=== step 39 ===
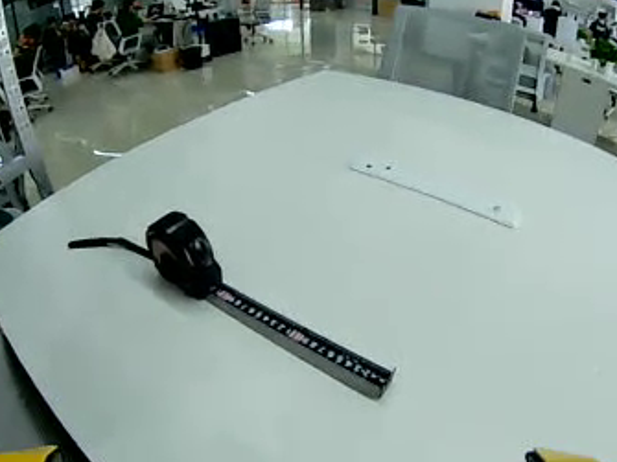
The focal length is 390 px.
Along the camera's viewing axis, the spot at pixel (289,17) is 5.96 m out.
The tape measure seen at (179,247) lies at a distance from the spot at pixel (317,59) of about 4.62 m.
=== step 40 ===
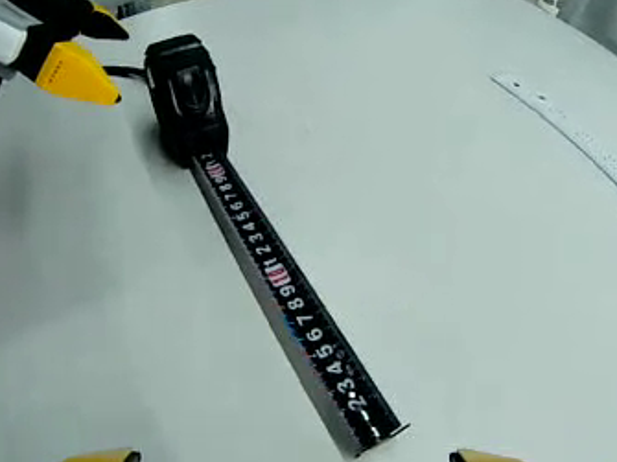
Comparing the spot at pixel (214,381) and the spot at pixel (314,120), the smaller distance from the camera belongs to the spot at pixel (214,381).
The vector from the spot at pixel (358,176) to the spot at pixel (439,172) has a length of 0.07 m.
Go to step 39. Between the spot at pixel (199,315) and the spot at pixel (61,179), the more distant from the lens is the spot at pixel (61,179).
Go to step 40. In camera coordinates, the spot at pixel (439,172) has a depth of 0.29 m.
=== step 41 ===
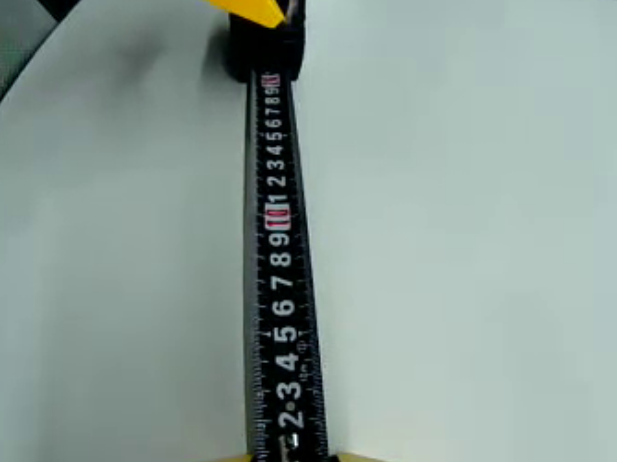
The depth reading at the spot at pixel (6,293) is 0.15 m.
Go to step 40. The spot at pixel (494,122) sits 0.34 m from the camera.
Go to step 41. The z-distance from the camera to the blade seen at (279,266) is 0.14 m.
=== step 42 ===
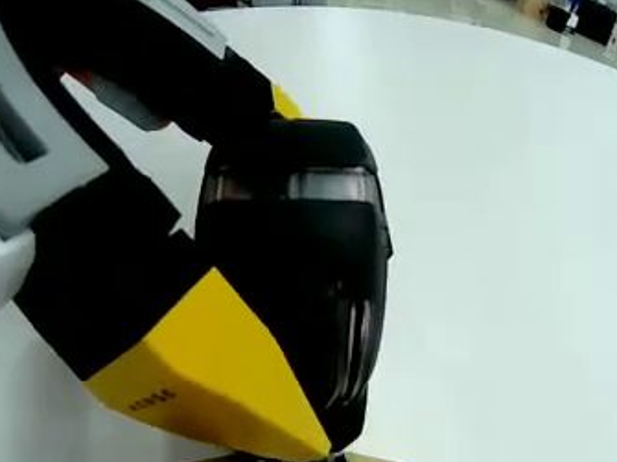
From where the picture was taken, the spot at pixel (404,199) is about 0.20 m away.
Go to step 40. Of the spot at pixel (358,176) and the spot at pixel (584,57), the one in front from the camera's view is the spot at pixel (358,176).
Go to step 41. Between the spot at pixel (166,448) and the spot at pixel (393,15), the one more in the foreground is the spot at pixel (166,448).
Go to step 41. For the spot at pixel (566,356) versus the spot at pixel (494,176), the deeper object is the spot at pixel (494,176).
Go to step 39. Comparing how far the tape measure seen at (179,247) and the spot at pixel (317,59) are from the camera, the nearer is the tape measure seen at (179,247).
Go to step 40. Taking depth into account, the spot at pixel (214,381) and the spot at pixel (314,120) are 0.23 m apart.
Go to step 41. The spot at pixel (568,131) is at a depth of 0.23 m.
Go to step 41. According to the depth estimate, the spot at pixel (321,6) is 0.30 m from the camera.
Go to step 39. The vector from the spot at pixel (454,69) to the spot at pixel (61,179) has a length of 2.57 m.
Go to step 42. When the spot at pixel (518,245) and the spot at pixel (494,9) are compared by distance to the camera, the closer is the spot at pixel (518,245).
